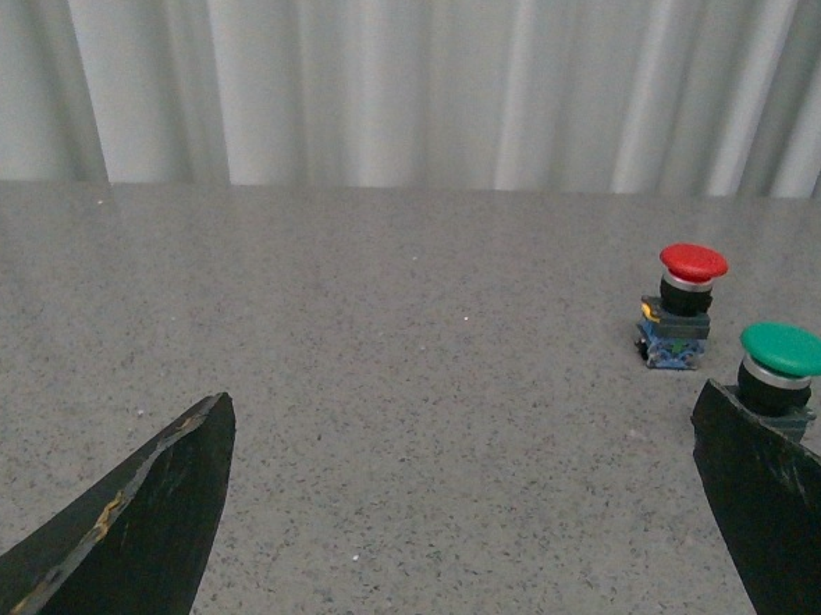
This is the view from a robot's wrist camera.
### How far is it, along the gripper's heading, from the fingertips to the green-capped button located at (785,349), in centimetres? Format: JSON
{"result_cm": 12.5}

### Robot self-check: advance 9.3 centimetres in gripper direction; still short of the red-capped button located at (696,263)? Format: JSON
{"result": true}

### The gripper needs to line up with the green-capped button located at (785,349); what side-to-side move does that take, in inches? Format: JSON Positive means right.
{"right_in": 6.5}

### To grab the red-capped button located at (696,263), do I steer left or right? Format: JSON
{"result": "right"}

